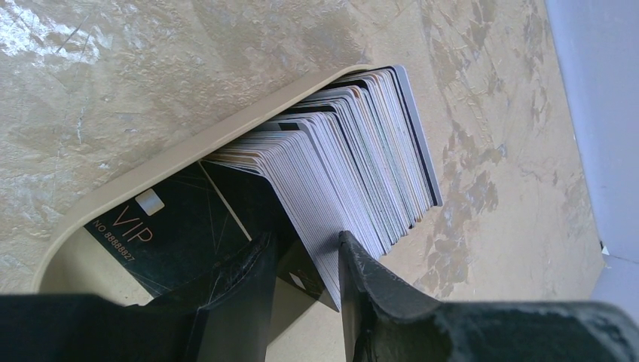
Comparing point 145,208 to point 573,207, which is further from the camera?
point 573,207

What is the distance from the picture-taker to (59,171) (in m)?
0.13

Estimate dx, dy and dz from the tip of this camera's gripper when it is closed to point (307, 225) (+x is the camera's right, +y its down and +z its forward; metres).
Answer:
(0.001, -0.008, -0.011)

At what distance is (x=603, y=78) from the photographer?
1.292ft

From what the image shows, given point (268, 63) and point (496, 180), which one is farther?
point (496, 180)

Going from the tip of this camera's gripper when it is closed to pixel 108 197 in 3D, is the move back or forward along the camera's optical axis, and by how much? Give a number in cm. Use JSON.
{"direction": "back", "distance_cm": 3.0}

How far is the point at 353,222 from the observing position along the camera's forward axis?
5.97 inches

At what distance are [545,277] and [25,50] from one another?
0.61 meters

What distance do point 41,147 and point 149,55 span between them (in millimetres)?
57

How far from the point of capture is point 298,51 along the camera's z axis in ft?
0.60

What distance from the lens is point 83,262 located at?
0.471 ft

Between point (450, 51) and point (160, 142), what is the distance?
228 mm

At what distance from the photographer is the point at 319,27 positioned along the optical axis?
7.46 inches

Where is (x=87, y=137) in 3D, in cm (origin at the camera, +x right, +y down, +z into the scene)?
(-10.1, -2.0, 13.6)

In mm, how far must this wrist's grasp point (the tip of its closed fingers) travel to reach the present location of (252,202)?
30

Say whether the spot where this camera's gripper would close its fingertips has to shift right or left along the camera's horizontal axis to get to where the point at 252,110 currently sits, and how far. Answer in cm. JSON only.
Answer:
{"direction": "left", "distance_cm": 2.6}

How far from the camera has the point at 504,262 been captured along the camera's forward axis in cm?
39.3

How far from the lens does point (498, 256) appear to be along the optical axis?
0.38 metres

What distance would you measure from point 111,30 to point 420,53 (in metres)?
0.20

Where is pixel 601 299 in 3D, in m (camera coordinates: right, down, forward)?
(0.575, 0.240, 0.665)

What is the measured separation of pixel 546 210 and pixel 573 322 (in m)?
0.50

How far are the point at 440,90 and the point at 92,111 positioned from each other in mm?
235

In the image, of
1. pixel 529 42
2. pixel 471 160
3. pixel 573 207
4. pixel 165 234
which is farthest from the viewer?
pixel 573 207

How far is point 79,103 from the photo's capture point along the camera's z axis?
13.3 centimetres

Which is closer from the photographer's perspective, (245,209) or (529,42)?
(245,209)

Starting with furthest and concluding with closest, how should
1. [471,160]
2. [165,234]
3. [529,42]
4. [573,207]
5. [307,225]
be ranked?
[573,207], [529,42], [471,160], [165,234], [307,225]

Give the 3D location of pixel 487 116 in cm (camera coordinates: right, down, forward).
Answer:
(15.7, -6.5, 31.0)
